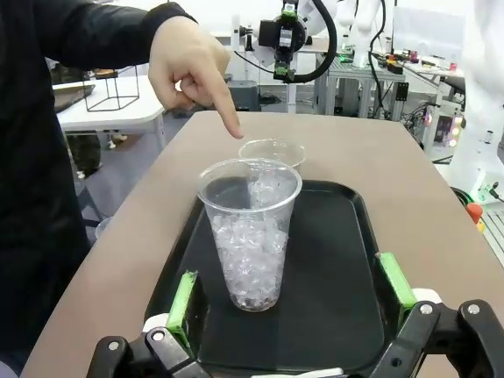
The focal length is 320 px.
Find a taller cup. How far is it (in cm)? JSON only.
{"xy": [250, 233], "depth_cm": 25.5}
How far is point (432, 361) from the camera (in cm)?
26.1
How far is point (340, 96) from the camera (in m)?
2.61
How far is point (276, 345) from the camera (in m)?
0.29
